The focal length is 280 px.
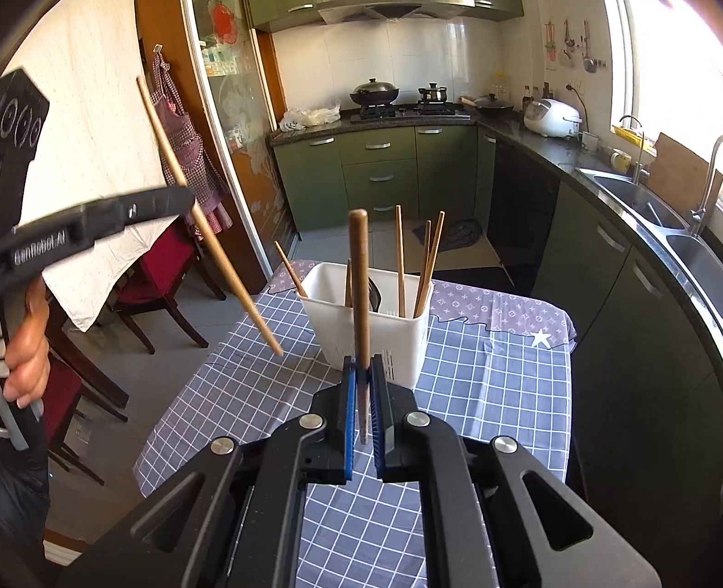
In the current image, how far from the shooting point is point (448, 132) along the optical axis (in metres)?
1.445

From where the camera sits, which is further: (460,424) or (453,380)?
(453,380)

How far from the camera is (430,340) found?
42.8cm

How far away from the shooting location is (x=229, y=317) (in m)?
1.569

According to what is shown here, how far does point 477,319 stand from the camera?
443mm

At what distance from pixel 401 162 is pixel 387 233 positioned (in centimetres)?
52.9

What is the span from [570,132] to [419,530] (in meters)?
1.705

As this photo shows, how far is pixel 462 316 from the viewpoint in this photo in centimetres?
45.1

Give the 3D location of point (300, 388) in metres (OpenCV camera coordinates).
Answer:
(-0.091, 0.139, 0.395)

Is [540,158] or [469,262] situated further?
[469,262]

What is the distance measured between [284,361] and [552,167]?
1055 millimetres

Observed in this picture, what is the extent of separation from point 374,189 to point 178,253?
1.254 metres

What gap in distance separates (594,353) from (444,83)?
1996 mm

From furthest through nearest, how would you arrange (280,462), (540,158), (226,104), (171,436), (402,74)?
(402,74), (226,104), (540,158), (171,436), (280,462)

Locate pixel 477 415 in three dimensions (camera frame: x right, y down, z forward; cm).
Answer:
(15.3, 16.0, 32.5)

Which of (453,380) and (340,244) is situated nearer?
(453,380)

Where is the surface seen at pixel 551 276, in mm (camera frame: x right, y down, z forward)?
(764, -75, 951)

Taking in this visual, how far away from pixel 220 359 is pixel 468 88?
2295 millimetres

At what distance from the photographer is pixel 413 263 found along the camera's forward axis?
5.568 ft

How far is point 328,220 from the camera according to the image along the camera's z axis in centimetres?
192.8

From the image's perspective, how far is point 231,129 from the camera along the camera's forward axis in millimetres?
1087

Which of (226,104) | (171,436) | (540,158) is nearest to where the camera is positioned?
(171,436)

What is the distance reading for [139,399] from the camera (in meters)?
1.182
